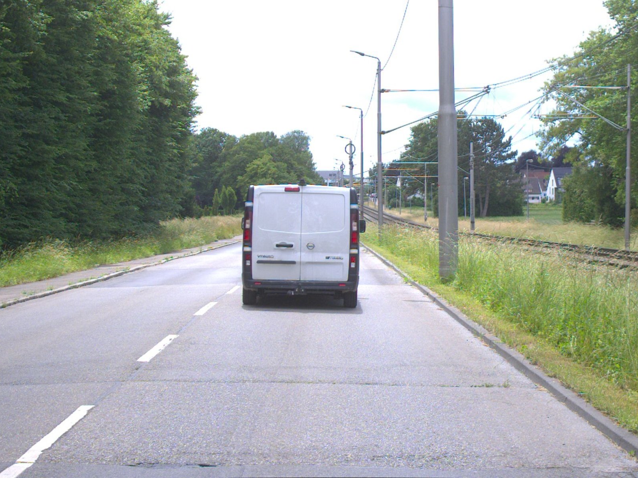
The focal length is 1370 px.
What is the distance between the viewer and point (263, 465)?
8.44 meters

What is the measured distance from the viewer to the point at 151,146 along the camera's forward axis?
62.3m

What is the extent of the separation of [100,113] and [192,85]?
17.0 metres

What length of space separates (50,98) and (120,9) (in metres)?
7.24

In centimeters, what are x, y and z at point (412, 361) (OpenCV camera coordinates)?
(98, 127, 1426)

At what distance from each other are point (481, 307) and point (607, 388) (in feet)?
32.1

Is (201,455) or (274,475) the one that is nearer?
(274,475)

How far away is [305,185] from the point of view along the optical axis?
20.7m

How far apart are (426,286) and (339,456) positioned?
20.7m

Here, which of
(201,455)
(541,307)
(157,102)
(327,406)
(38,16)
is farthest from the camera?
(157,102)

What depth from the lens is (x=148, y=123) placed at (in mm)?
56323

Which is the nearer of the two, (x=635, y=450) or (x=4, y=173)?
(x=635, y=450)

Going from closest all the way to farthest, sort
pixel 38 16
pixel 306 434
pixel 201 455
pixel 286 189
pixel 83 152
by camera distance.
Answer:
pixel 201 455 < pixel 306 434 < pixel 286 189 < pixel 38 16 < pixel 83 152

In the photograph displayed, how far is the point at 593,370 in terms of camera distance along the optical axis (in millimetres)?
12876

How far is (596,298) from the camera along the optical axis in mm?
14052

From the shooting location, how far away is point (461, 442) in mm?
9209

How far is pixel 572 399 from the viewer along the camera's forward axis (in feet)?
36.8

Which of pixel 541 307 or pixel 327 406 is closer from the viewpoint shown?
pixel 327 406

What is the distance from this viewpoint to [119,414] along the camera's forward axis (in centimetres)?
1032

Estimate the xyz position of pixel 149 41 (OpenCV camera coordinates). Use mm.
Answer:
(-6737, -7812, 54407)

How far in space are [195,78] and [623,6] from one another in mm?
27387

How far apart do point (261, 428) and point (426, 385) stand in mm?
2949

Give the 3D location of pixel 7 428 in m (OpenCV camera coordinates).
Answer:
(-2.21, 1.34, 9.73)
